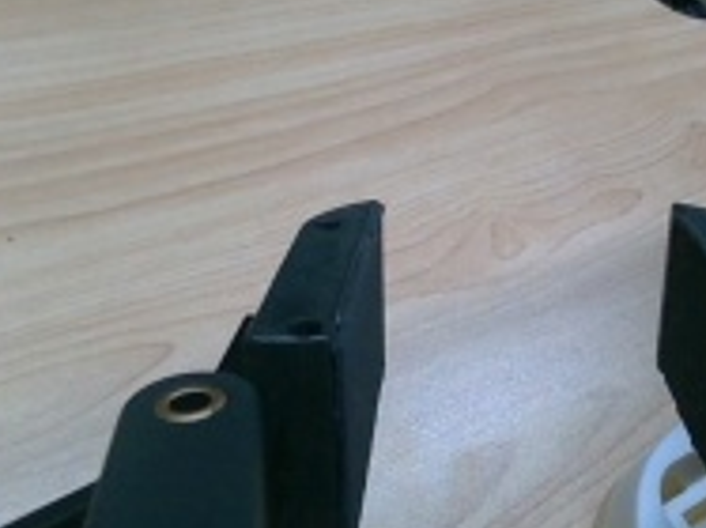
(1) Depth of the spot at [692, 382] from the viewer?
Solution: ~9.2 centimetres
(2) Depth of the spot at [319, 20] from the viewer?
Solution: ~30.8 centimetres
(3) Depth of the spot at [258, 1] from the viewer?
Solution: ~30.8 centimetres
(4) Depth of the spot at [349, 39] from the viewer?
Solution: ~30.3 centimetres
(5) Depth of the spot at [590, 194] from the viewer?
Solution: ~27.3 centimetres
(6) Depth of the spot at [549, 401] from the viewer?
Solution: ~22.4 centimetres
